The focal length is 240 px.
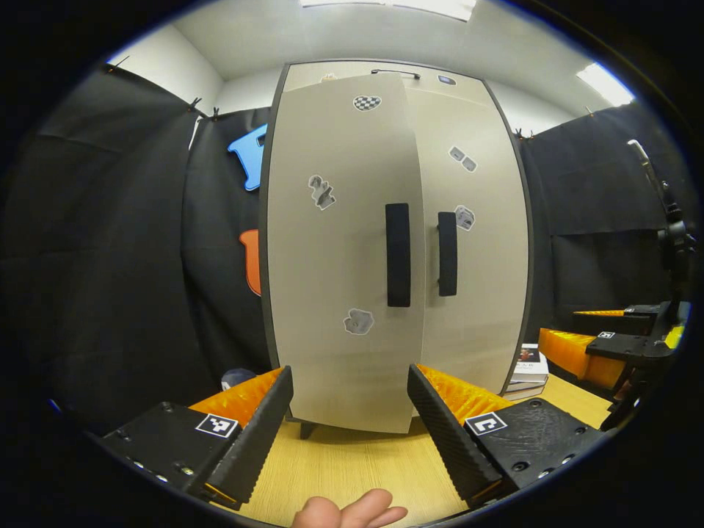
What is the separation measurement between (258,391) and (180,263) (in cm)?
80.8

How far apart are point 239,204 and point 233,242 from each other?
173mm

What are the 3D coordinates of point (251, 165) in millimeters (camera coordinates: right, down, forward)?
(-410, -455, 817)

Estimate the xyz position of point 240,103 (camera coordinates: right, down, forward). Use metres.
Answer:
(-0.536, -0.868, 0.770)

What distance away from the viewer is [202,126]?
71.9cm

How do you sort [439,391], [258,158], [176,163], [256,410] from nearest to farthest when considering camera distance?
1. [256,410]
2. [439,391]
3. [176,163]
4. [258,158]

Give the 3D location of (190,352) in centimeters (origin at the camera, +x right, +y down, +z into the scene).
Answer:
(-60.1, 36.6, 66.1)

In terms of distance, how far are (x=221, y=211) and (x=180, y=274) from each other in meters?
0.31

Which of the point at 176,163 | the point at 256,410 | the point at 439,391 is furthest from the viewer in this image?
the point at 176,163

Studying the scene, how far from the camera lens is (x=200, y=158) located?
735 millimetres

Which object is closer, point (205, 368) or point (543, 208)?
point (205, 368)

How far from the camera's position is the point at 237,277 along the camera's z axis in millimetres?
806

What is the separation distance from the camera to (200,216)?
75.0 cm

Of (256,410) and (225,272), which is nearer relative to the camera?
(256,410)

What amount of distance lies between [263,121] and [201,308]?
36.51 inches

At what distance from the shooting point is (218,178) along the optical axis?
0.77 metres

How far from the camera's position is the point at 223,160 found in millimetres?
778

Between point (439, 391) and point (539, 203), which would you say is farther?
point (539, 203)

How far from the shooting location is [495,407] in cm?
7.6

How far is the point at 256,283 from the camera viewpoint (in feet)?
2.71

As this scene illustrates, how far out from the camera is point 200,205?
74.8 centimetres

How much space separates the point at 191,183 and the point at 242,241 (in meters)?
0.36

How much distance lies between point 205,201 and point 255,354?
27.93 inches
